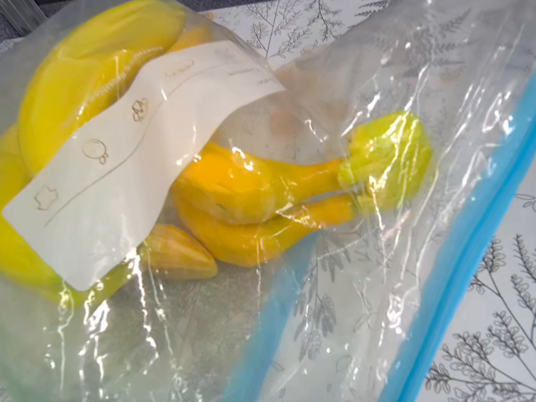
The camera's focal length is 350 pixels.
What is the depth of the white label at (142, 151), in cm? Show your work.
Actual span ≈ 13.0 cm
Endpoints: (42, 258), (240, 49)
Span in the image = sqrt((240 - 42)^2 + (258 - 49)^2) = 288 px
Distance from the camera = focal length * actual span / span in the image = 350 * 13.0 / 288 = 15.8 cm
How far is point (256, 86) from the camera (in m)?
0.165
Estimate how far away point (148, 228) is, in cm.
14.7
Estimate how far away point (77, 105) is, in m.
0.164
